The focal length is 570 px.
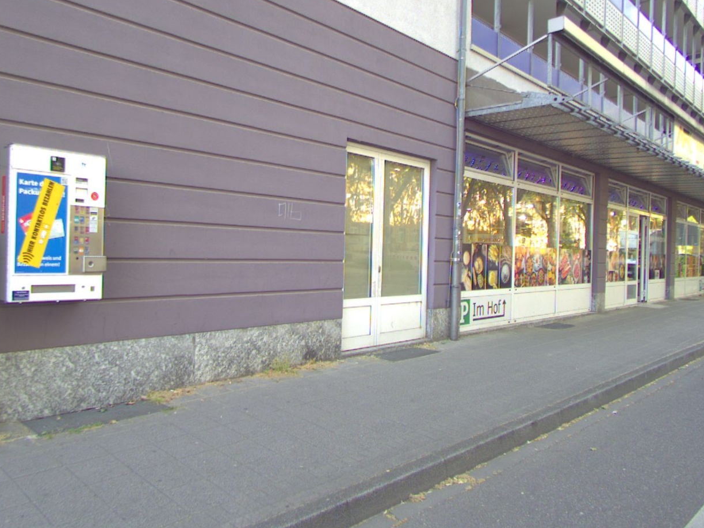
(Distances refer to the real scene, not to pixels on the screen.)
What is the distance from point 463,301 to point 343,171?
3173 millimetres

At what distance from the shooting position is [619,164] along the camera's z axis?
13721mm

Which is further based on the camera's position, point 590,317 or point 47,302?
point 590,317

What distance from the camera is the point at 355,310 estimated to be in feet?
22.8

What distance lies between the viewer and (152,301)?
4.64 meters

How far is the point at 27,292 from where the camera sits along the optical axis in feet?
11.8

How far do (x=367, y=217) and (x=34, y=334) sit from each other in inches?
166

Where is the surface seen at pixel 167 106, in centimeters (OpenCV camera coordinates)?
(-158, -130, 471)

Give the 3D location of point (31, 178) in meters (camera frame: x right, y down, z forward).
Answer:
(-2.16, -0.56, 3.61)

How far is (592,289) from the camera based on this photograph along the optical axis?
13219mm

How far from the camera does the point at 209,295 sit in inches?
201

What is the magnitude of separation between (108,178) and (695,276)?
68.7 feet

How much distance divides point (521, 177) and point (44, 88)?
10456 millimetres

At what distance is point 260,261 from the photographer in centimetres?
559

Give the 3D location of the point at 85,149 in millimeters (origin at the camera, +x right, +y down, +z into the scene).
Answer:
(-2047, -847, 4152)

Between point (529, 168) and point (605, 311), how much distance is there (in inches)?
140

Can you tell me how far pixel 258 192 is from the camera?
554 cm

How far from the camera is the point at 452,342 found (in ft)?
26.3

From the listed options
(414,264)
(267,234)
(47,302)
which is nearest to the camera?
(47,302)

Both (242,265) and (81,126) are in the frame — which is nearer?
(81,126)

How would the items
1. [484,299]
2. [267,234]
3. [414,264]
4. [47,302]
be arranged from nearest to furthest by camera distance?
1. [47,302]
2. [267,234]
3. [414,264]
4. [484,299]

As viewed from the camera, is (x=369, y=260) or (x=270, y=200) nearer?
(x=270, y=200)

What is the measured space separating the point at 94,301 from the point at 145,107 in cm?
159
